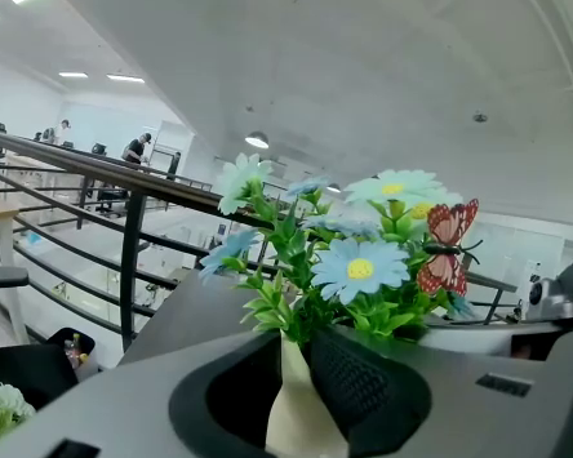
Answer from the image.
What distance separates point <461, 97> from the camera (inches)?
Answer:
I'd estimate 77.2 in.
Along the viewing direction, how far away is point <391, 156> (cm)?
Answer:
I'd estimate 440.9 cm.
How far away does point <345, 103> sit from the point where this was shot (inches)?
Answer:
It's roughly 129.7 in from the lens.
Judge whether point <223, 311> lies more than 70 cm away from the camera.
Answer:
No
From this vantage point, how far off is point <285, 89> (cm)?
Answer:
Depth: 333.5 cm.
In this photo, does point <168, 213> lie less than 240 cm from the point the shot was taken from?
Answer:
No
